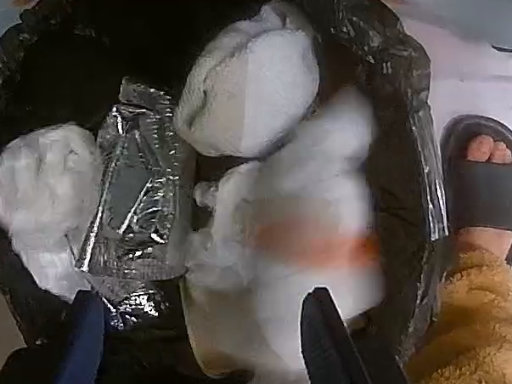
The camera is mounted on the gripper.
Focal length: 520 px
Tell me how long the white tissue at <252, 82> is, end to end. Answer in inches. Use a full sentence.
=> The longest visible dimension of the white tissue at <252, 82> is 3 inches.
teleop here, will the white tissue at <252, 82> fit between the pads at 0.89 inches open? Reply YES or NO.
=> NO
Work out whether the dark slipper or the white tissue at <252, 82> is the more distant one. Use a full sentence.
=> Comparing the white tissue at <252, 82> and the dark slipper, the more distant object is the dark slipper.
